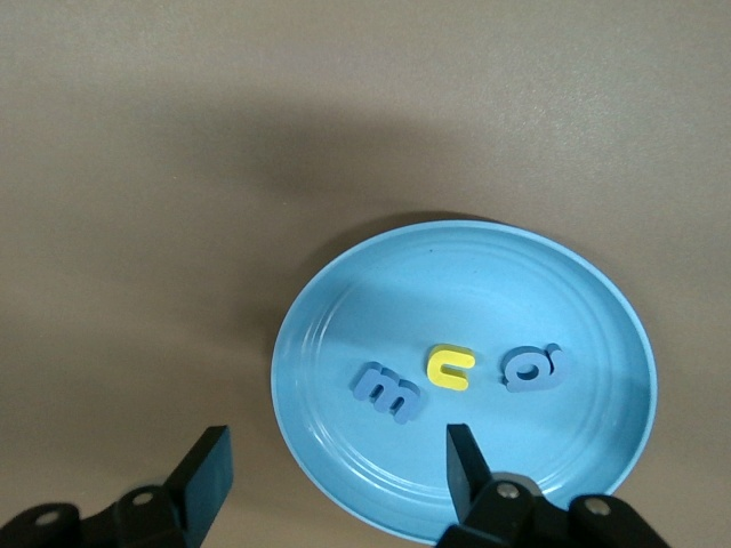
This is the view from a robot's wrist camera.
sensor-to-blue plate seen at (343,330) distance = 24.7 cm
estimated depth of the spot at pixel (252,241) = 24.4 cm
lens-to-yellow letter seen at (449,365) distance = 24.5 cm
depth to the spot at pixel (544,201) = 21.6 cm
the spot at pixel (302,402) observed depth = 25.7 cm
3D distance between the spot at pixel (586,474) and the spot at pixel (388,407) = 11.5 cm
farther from viewpoint the spot at pixel (625,103) vs the spot at pixel (586,474) = the spot at pixel (586,474)
